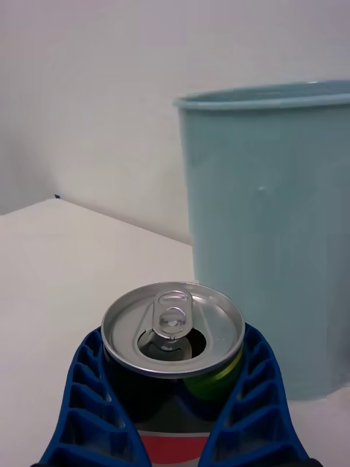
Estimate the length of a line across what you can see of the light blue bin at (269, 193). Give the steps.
Actual size ≈ 26.2 cm
Opposite edges: (262, 87), (291, 398)
Size in pixels = √((291 - 262)² + (398 - 87)²) = 312 px
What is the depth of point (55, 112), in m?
0.563
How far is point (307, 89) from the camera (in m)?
0.239
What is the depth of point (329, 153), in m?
0.132
